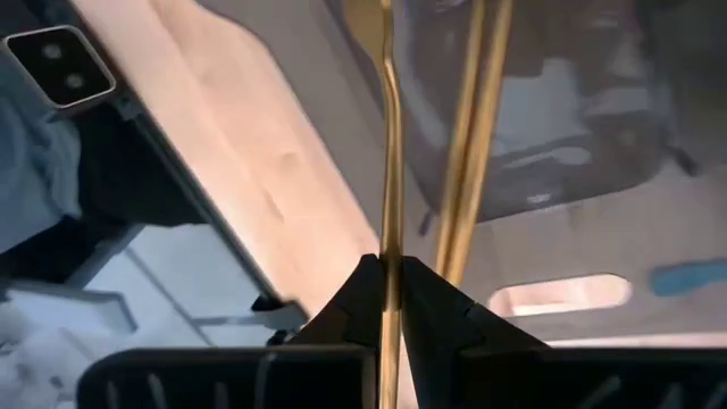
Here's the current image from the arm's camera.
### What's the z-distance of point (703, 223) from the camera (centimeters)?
17.9 centimeters.

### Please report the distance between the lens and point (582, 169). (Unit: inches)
7.2 inches.

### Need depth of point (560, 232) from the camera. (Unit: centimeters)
20.6 centimeters.

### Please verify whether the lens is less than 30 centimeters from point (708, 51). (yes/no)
Yes.

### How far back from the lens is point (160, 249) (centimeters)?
35.3 centimeters.

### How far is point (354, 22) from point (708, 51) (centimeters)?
14.6 centimeters.

